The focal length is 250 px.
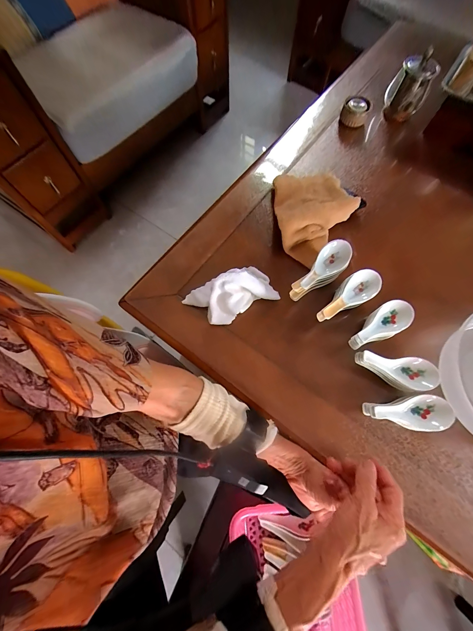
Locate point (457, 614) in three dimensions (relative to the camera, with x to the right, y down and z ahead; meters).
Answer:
(0.593, 0.801, 0.668)

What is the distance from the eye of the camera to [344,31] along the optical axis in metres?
1.314

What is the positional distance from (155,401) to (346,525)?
230mm

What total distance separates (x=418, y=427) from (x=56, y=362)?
0.447m

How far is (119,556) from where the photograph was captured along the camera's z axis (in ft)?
0.970

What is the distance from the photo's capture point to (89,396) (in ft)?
0.702

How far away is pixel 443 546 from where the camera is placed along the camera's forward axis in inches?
12.81

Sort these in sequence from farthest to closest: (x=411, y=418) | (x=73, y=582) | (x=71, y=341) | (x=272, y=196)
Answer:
1. (x=272, y=196)
2. (x=411, y=418)
3. (x=73, y=582)
4. (x=71, y=341)

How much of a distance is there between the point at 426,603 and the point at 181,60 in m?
2.011

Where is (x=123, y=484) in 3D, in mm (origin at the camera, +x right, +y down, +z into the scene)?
(-148, 221, 326)

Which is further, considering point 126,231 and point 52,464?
point 126,231

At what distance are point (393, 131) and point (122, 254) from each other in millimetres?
1136

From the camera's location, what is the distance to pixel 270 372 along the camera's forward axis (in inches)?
16.39

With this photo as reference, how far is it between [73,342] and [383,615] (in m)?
1.116

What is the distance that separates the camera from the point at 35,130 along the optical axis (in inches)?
28.55

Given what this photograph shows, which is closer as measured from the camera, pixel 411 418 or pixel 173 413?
pixel 173 413

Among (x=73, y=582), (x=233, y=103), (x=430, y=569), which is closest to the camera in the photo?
(x=73, y=582)

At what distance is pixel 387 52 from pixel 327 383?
1.024 metres

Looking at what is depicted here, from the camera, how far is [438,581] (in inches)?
27.92

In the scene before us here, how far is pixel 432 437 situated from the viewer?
1.238 feet

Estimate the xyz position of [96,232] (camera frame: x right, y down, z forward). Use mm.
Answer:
(-632, -377, 1127)

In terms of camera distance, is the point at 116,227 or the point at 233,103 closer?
the point at 116,227

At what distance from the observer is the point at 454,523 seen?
33.7 cm
